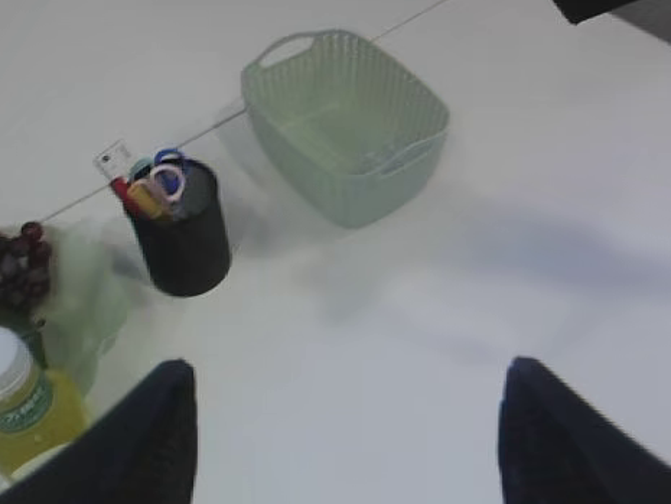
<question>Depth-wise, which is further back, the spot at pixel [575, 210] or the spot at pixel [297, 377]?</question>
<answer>spot at pixel [575, 210]</answer>
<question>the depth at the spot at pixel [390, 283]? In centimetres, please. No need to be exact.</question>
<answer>68</answer>
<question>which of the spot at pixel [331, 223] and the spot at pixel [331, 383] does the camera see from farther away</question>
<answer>spot at pixel [331, 223]</answer>
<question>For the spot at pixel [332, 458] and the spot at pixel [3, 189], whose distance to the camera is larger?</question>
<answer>spot at pixel [3, 189]</answer>
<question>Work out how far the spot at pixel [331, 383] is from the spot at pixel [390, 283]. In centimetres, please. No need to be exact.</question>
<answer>12</answer>
